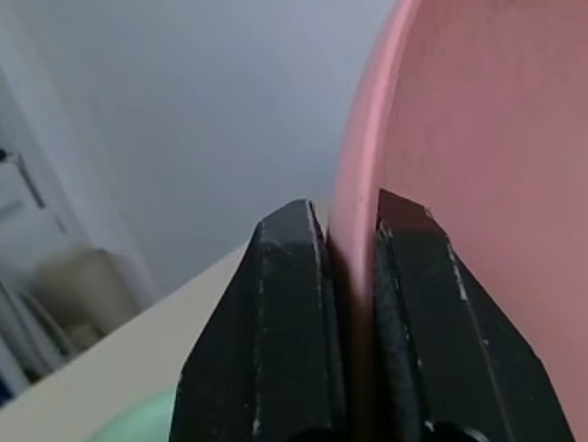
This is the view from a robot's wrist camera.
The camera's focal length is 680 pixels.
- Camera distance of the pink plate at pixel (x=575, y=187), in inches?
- approximately 6.0 inches
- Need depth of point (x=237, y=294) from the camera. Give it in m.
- approximately 0.073 meters
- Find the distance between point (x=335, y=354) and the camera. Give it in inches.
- approximately 2.6 inches
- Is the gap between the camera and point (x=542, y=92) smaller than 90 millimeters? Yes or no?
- no
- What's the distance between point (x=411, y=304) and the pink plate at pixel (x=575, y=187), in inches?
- approximately 3.9 inches
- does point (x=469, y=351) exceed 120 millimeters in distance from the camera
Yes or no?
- no
